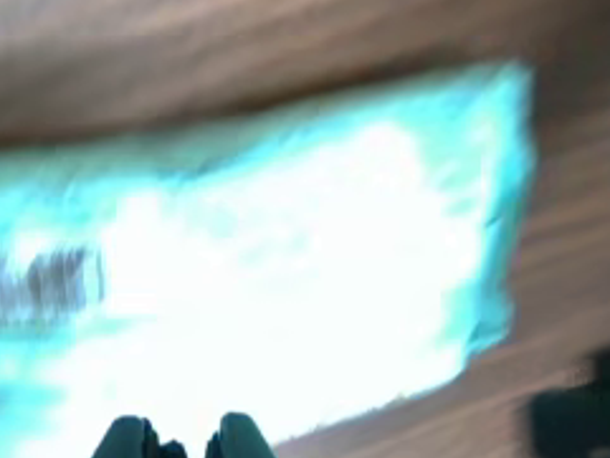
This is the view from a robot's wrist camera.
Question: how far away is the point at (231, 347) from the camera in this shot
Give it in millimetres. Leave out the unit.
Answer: 167

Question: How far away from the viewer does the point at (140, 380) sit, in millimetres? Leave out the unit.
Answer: 161

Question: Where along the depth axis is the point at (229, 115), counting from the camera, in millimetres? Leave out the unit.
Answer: 165

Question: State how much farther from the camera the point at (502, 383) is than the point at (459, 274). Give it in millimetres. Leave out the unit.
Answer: 58

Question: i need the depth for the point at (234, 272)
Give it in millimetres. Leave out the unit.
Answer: 158

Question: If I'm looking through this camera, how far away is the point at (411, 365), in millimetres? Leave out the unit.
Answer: 194

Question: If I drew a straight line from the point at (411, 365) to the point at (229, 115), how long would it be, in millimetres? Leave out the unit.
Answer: 72

